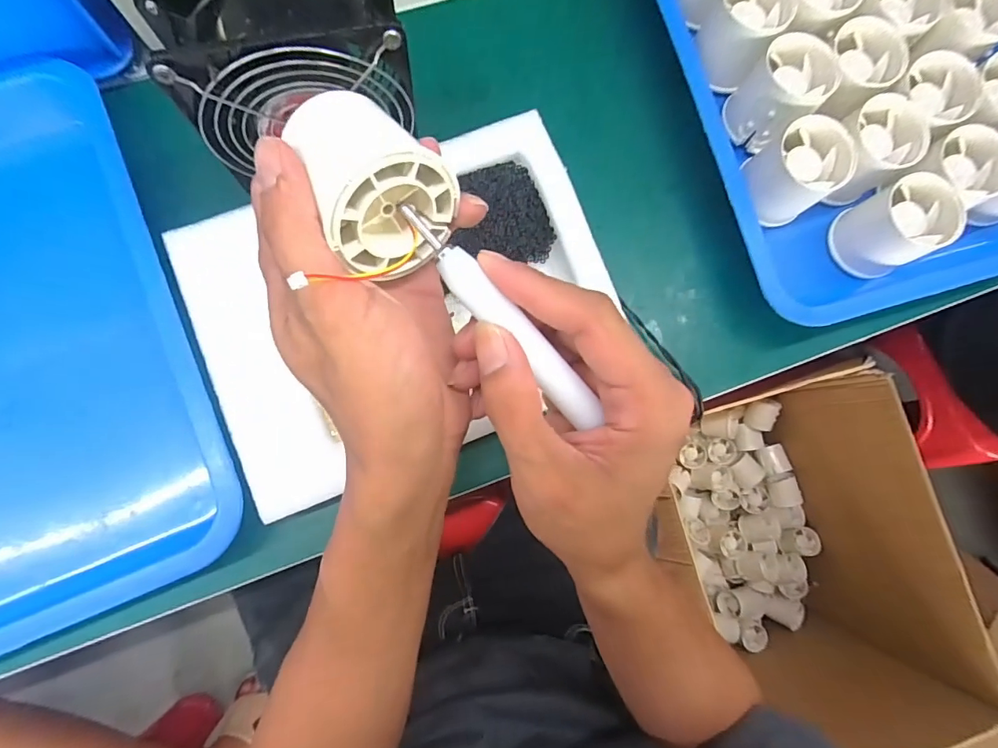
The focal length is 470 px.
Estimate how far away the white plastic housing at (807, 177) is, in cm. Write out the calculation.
Edges: (751, 198), (849, 132)
Actual size ≈ 8.0 cm
Apparent size = √((849 − 751)² + (198 − 132)²) = 118 px
Depth = focal length × actual size ÷ apparent size = 470 × 8.0 ÷ 118 = 31.9 cm
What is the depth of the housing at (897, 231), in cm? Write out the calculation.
Edges: (831, 258), (958, 194)
Actual size ≈ 9.7 cm
Apparent size = √((958 − 831)² + (258 − 194)²) = 142 px
Depth = focal length × actual size ÷ apparent size = 470 × 9.7 ÷ 142 = 32.1 cm
